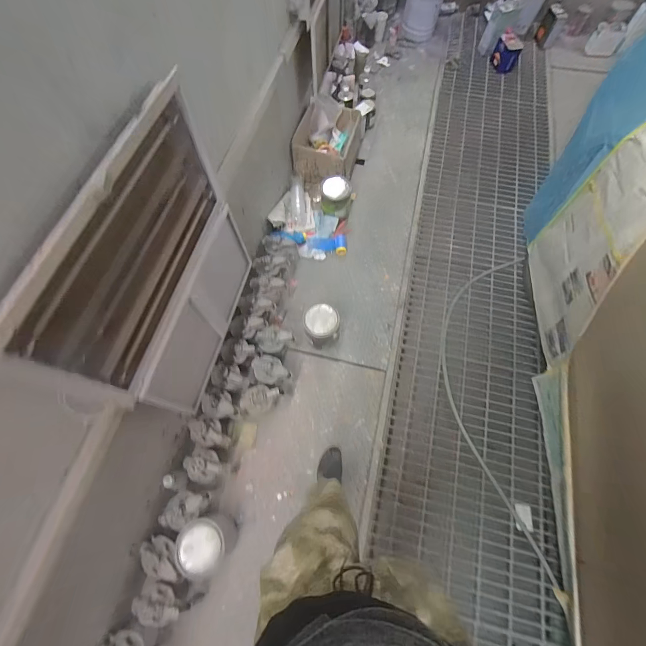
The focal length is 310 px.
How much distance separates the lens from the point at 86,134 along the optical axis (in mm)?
592

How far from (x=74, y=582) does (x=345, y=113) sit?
2.182 m

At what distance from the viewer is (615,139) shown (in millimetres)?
1120

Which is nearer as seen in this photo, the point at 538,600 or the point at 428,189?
the point at 538,600

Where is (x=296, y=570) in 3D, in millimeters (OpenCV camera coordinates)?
(-44, 418, 526)

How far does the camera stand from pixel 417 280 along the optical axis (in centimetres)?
171.3

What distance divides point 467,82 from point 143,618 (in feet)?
10.568

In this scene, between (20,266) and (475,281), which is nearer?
(20,266)

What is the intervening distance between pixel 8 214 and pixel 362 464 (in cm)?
128.2

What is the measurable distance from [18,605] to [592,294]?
1.714 meters

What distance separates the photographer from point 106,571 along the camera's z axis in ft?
3.022

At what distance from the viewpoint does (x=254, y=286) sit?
56.47 inches

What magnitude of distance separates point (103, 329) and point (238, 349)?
2.256 feet

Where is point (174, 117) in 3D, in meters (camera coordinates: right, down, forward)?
(-0.337, -0.466, 0.705)

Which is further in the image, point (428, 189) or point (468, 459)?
point (428, 189)

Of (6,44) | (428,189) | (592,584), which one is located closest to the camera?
(6,44)

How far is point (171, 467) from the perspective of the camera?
3.698 ft

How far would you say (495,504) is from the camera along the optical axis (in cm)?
123.3

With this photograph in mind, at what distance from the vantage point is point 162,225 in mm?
756

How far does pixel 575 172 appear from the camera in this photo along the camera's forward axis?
1314mm

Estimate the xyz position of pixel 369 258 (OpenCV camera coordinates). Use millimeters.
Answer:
(246, -338, 1644)

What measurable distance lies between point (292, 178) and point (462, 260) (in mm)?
1032

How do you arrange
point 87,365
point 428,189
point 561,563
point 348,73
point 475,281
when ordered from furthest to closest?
point 348,73, point 428,189, point 475,281, point 561,563, point 87,365
